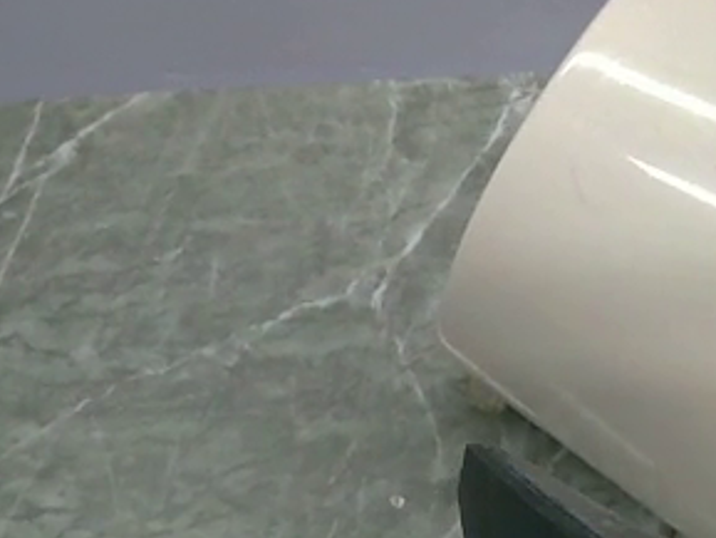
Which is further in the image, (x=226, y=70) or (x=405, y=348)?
(x=226, y=70)

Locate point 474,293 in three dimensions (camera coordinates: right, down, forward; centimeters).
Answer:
(4.4, 1.0, 38.4)

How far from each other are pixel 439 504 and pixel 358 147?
0.226 metres

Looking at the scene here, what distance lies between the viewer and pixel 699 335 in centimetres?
33.4

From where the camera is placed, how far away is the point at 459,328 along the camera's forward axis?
40.6cm

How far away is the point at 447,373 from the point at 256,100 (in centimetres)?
21.6

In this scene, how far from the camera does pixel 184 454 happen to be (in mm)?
509

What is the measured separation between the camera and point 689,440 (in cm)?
35.5

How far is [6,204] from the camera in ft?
1.903

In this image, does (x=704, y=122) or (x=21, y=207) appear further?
(x=21, y=207)

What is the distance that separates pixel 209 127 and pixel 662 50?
1.109 ft

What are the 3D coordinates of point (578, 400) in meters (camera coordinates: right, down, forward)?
(0.083, 0.051, 0.384)

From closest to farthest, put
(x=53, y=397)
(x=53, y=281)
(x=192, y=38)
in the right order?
1. (x=53, y=397)
2. (x=53, y=281)
3. (x=192, y=38)

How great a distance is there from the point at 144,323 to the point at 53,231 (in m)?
0.086

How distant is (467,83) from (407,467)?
0.256 m

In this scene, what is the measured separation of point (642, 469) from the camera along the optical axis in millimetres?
390

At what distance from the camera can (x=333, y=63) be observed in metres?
0.624

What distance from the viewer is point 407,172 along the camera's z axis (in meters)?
0.602

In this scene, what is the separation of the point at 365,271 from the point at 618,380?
228 millimetres

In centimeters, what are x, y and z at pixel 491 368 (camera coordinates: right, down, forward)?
(5.5, 4.2, 41.8)

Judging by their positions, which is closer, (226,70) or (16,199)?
(16,199)

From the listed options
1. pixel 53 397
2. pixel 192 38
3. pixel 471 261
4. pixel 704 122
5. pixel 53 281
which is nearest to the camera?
pixel 704 122

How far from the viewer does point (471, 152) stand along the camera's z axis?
0.611m
